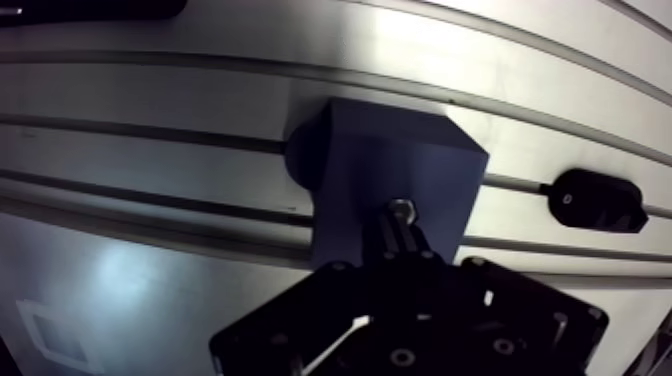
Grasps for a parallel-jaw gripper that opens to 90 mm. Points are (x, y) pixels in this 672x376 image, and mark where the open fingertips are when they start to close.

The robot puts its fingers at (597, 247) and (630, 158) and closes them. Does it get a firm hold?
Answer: Yes

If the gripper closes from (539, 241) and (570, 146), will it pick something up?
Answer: No

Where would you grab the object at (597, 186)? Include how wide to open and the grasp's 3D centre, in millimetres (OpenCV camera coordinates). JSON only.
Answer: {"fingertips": [[596, 235], [625, 174]], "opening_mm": 56, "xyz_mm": [232, 11, 244]}

